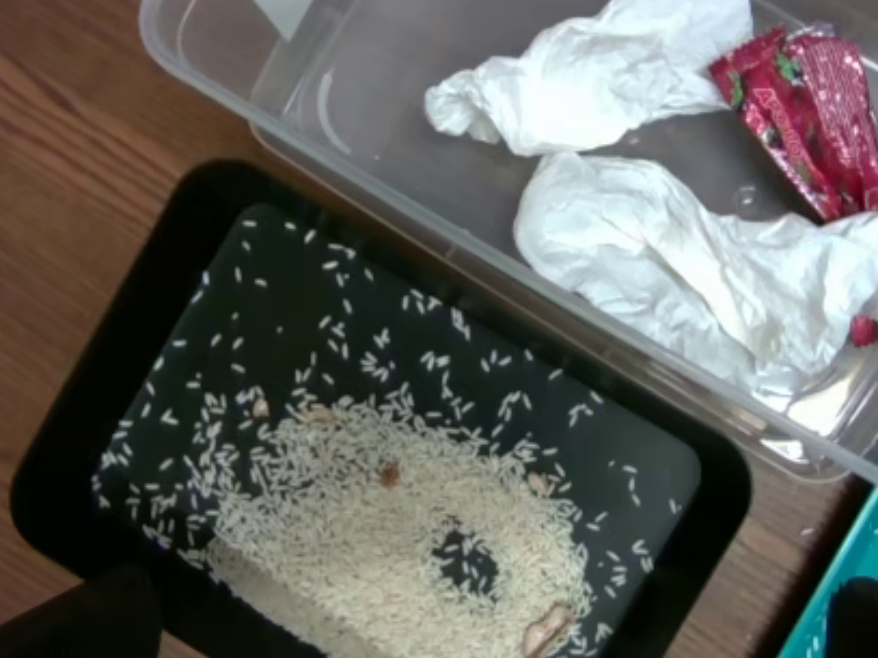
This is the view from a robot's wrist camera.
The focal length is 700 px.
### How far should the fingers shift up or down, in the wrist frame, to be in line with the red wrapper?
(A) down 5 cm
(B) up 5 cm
B

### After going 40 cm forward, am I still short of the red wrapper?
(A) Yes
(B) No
B

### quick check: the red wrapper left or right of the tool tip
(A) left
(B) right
B

